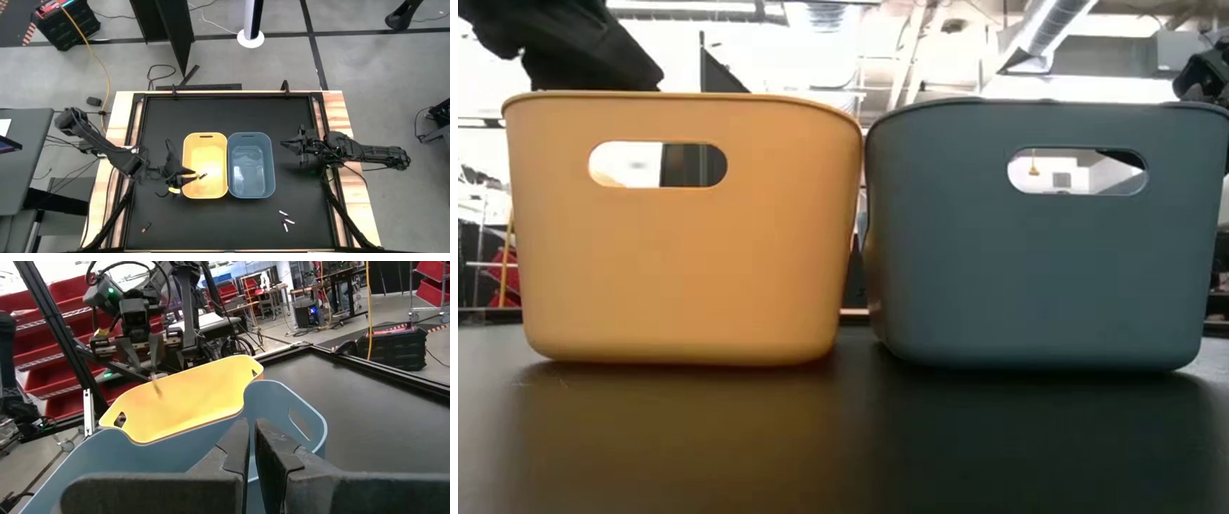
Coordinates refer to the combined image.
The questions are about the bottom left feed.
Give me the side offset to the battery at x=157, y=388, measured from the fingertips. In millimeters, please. 171 millimeters to the left
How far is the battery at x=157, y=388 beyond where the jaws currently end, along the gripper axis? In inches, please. 15.3 inches
